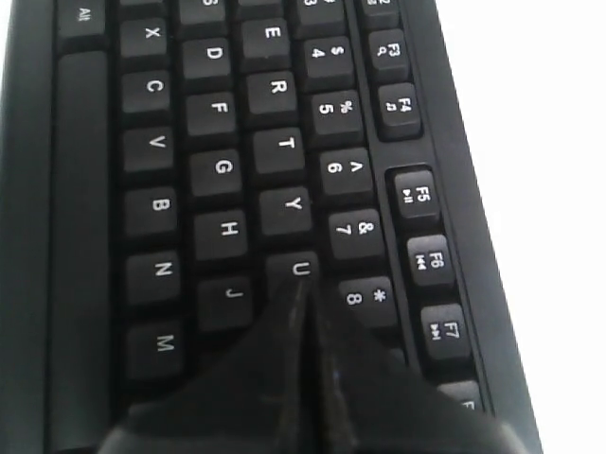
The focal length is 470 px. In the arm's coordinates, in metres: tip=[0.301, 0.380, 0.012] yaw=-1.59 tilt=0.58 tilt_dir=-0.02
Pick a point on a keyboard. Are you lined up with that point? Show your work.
Keyboard: at (204, 151)
Spot straight below the gripper: (307, 338)
Offset right in the image ≈ -0.031 m
Offset up in the image ≈ 0.054 m
Image right, in the arm's axes = (cos(yaw), sin(yaw)) = (cos(-1.59), sin(-1.59)) = (-0.019, -1.000)
Image up, in the arm's axes = (-sin(yaw), cos(yaw)) = (1.000, -0.019)
Move = offset right × image right + offset up × image up = -0.031 × (-0.019, -1.000) + 0.054 × (1.000, -0.019) = (0.055, 0.030) m
Goal = tip + move = (0.301, 0.380) + (0.055, 0.030) = (0.356, 0.410) m
Distance to move = √(0.055² + 0.030²) = 0.063 m
Lined up (within 0.02 m)? 0.063 ≥ 0.02, so no
